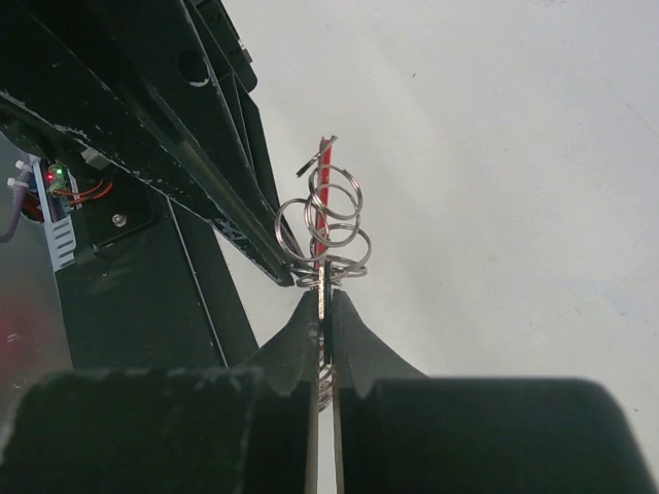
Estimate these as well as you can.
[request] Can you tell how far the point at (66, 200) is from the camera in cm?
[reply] Roughly 43.5 cm from the viewpoint.
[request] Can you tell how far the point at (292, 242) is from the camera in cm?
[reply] Roughly 15.0 cm from the viewpoint.
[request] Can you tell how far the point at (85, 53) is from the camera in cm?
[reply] Roughly 9.7 cm from the viewpoint.
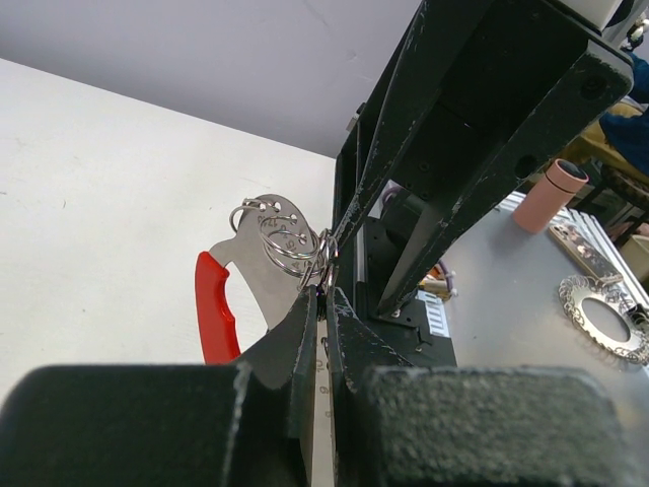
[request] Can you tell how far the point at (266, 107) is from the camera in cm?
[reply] Roughly 73.1 cm from the viewpoint.
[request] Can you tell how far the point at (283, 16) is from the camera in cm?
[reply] Roughly 63.0 cm from the viewpoint.
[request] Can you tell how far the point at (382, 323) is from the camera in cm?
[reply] Roughly 50.2 cm from the viewpoint.
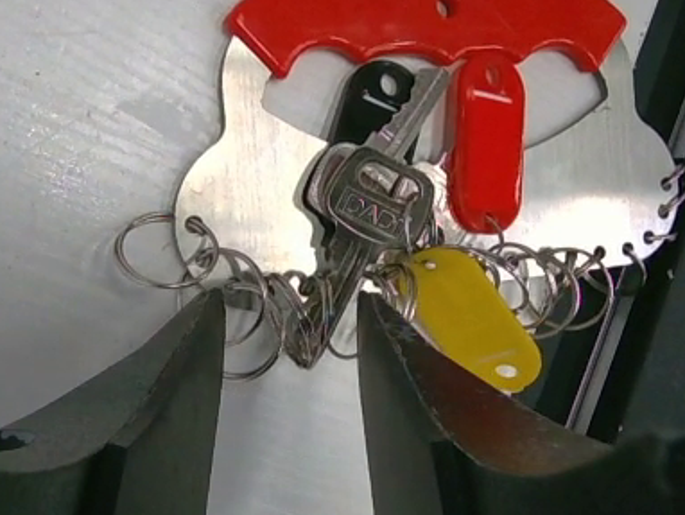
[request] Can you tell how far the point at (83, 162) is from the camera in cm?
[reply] Roughly 15.5 cm from the viewpoint.
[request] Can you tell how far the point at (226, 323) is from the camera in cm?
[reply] Roughly 16.8 cm from the viewpoint.
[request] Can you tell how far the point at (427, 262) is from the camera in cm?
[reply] Roughly 17.2 cm from the viewpoint.
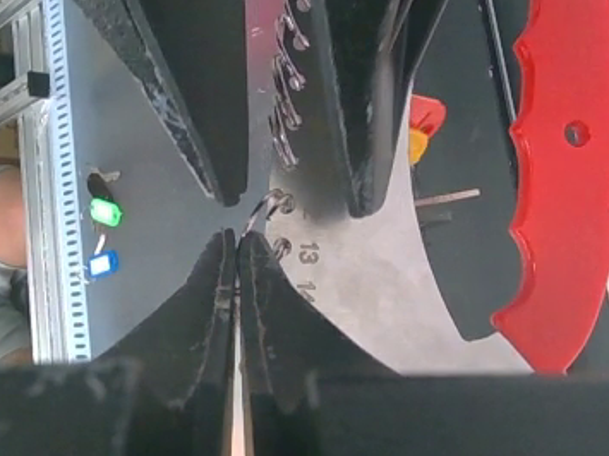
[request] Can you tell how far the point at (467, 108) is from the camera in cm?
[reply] Roughly 40.6 cm from the viewpoint.
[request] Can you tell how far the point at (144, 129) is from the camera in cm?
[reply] Roughly 61.2 cm from the viewpoint.
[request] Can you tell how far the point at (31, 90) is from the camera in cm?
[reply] Roughly 72.3 cm from the viewpoint.
